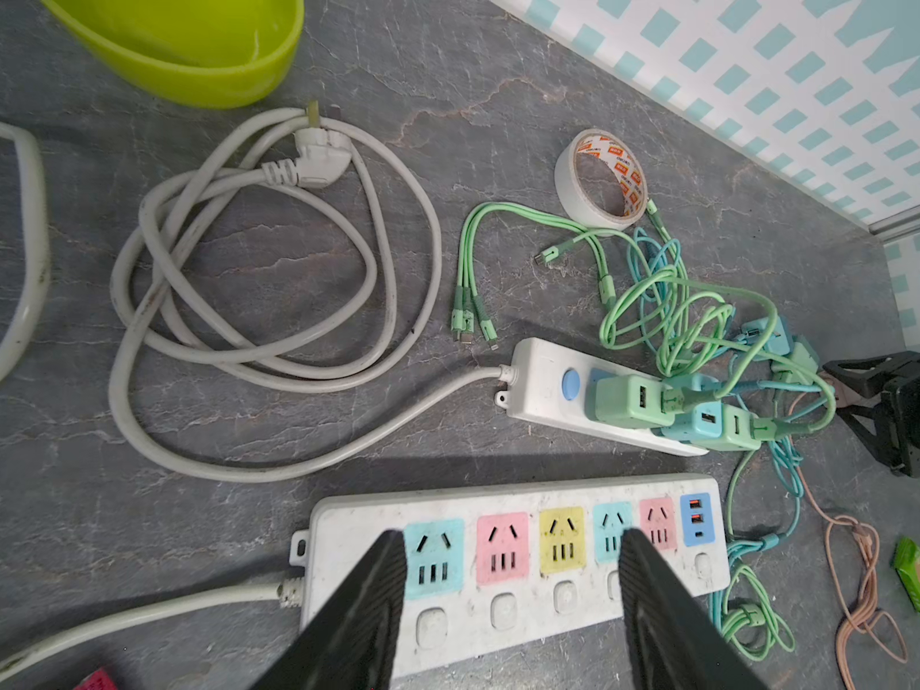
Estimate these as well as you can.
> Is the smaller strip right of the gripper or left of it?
right
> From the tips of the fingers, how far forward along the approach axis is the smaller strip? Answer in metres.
0.159
